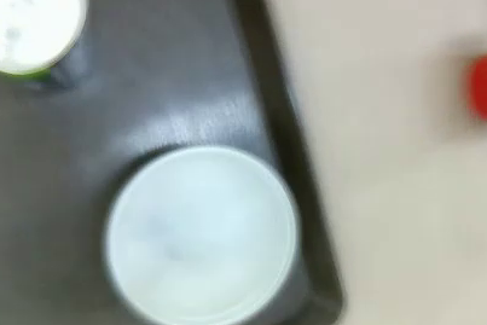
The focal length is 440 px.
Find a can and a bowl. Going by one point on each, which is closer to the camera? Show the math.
Can: at (25, 15), depth: about 13.0 cm
Bowl: at (201, 238), depth: about 29.8 cm
Compare the depths: 13.0 < 29.8
Closer: can
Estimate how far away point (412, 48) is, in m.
0.36
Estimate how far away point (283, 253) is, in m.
0.32
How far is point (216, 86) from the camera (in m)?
0.30
